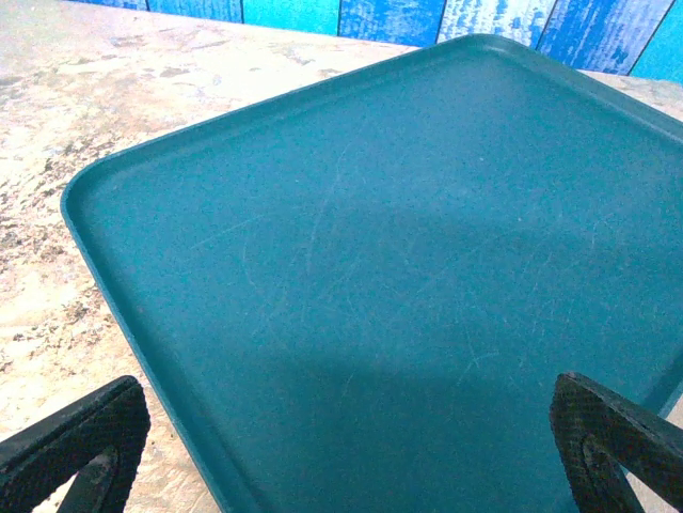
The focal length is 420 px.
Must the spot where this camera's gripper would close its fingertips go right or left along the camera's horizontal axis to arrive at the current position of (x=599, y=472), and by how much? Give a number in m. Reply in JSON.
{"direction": "right", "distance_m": 0.049}

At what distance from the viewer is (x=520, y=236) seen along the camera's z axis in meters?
0.234

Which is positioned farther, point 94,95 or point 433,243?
point 94,95

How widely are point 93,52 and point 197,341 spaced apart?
0.943 feet

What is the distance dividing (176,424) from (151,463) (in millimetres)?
17

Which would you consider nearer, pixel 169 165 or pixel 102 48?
pixel 169 165

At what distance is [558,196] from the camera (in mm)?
258

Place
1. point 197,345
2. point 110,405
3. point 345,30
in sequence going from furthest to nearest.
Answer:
point 345,30, point 197,345, point 110,405

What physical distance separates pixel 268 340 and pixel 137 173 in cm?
13.3

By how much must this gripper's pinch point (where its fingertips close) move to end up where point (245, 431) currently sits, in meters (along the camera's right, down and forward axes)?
(-0.037, 0.033, 0.059)

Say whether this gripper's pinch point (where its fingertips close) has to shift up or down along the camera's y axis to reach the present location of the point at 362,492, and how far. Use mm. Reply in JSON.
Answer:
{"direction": "down", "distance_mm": 51}

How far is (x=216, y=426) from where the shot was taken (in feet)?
0.507

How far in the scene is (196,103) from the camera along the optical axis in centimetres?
29.7

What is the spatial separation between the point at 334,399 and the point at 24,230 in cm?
18.1

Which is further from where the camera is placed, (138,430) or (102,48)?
(102,48)

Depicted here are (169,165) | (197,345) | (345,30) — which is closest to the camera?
(197,345)

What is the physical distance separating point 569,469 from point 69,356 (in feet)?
0.600

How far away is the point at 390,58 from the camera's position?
1.188 ft

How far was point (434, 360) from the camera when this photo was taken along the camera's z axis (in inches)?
7.17

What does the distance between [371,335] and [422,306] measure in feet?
0.098

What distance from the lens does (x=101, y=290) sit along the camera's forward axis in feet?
0.596

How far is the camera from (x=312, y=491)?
0.472ft

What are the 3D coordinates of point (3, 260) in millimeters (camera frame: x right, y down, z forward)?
(-163, 3, 200)

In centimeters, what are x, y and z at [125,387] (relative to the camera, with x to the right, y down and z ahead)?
(-4.6, 2.8, 8.8)

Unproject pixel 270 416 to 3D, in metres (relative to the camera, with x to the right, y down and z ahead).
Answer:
(-0.027, 0.062, 0.158)

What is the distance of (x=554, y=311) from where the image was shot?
8.04 inches

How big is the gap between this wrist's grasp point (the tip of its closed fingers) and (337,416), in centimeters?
7.2
